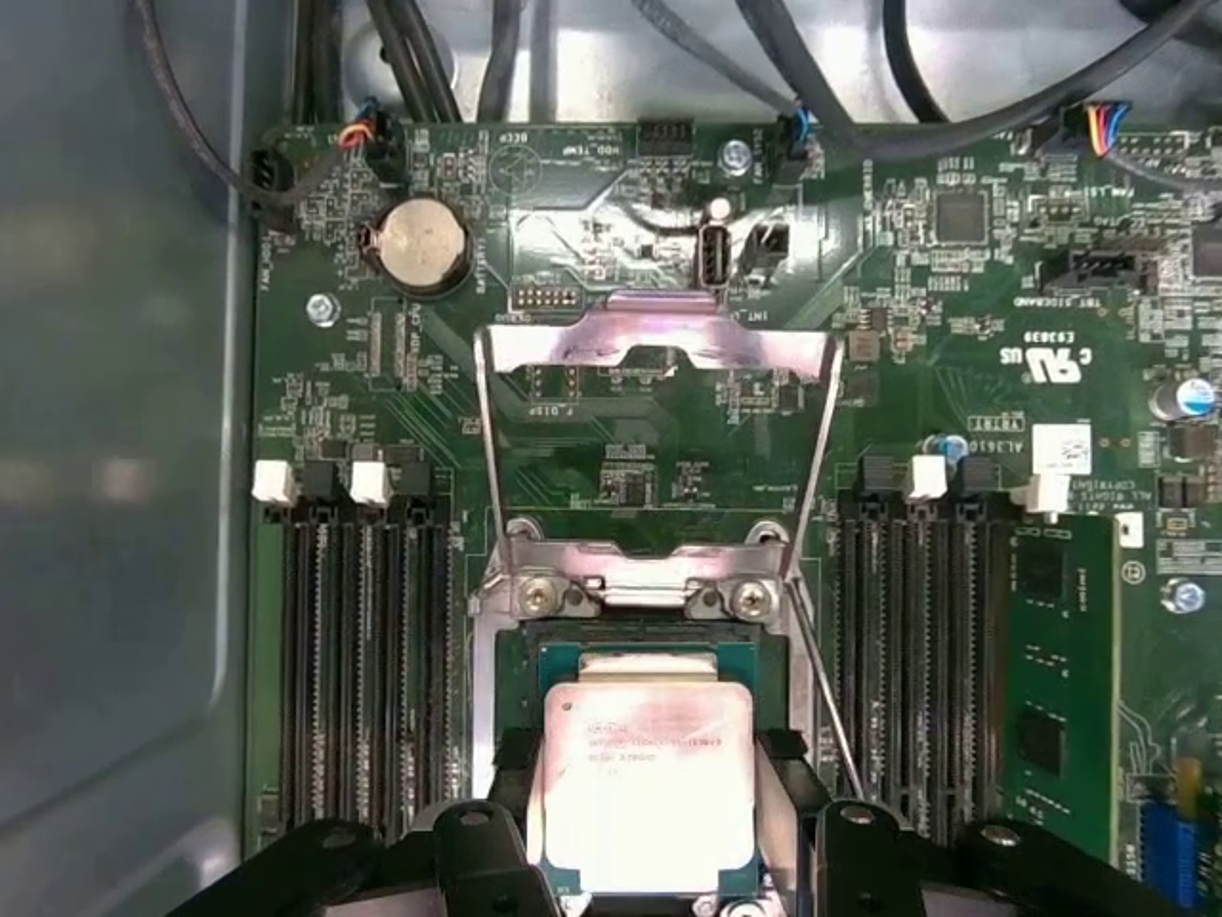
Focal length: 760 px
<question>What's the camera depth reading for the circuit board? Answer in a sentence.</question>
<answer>From the lens, the circuit board is about 17.1 cm away.</answer>
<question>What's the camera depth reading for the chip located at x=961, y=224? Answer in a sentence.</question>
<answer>From the lens, the chip located at x=961, y=224 is about 17.2 cm away.</answer>
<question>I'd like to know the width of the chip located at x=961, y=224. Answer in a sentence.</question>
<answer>From the image, the width of the chip located at x=961, y=224 is estimated at 1.2 cm.</answer>
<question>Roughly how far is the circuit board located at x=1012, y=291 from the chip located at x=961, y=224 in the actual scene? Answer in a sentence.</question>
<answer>The segment joining the circuit board located at x=1012, y=291 and the chip located at x=961, y=224 has a length of 1.9 cm.</answer>
